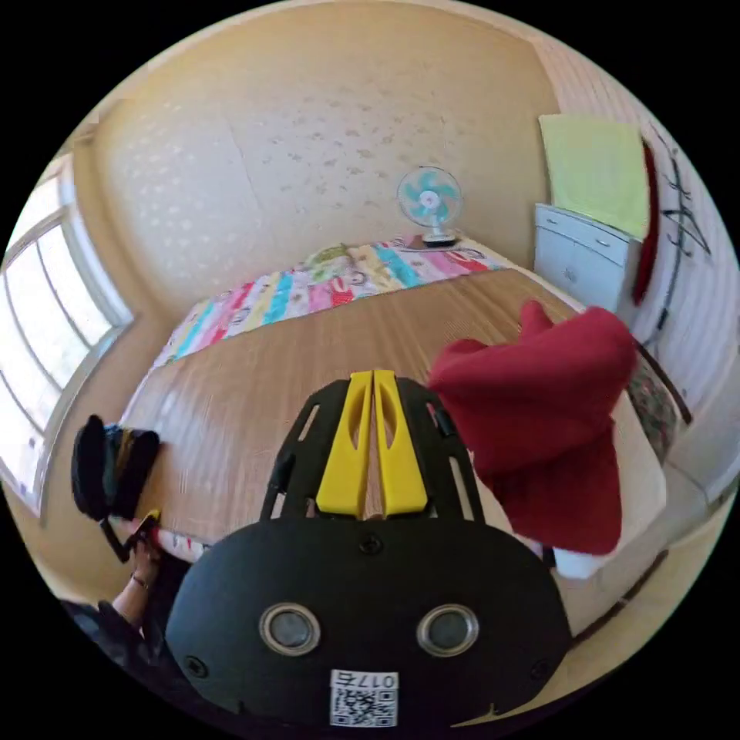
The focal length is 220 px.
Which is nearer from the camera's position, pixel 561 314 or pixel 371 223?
pixel 561 314

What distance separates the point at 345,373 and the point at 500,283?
73.7 centimetres

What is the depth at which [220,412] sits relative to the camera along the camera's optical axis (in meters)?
0.585

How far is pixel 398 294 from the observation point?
2.728 feet

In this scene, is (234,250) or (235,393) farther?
(234,250)

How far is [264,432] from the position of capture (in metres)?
0.512

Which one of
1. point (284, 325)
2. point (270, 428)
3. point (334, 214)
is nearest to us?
point (270, 428)

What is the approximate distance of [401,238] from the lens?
4.235 ft

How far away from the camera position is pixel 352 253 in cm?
125.4

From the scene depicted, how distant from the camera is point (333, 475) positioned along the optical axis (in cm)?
6.6

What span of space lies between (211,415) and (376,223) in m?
1.435

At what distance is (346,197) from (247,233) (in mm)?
696

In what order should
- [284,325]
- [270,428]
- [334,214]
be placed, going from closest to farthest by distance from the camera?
[270,428] < [284,325] < [334,214]

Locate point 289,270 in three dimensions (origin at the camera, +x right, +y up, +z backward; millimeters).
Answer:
(-572, 737, -1320)

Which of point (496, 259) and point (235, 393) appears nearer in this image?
point (235, 393)

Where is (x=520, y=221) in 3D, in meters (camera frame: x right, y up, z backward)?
(1.165, 1.224, -1.196)

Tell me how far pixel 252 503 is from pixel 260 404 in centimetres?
28.4

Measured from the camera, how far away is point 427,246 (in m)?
1.143

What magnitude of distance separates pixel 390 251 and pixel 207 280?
4.492ft

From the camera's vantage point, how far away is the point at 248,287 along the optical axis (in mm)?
1286

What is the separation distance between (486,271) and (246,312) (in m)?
1.217

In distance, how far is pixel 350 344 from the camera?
0.677 metres

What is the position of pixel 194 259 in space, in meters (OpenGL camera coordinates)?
(-1.309, 0.867, -1.123)
